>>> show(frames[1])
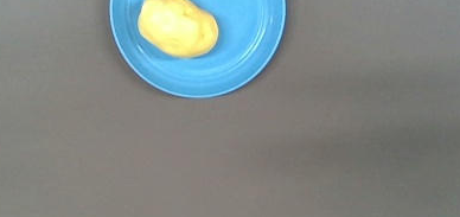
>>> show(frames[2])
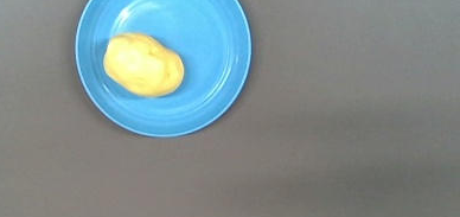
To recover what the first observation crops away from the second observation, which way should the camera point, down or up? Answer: Up.
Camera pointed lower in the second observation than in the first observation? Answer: No.
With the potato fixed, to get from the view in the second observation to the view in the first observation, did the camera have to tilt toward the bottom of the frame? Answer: Yes.
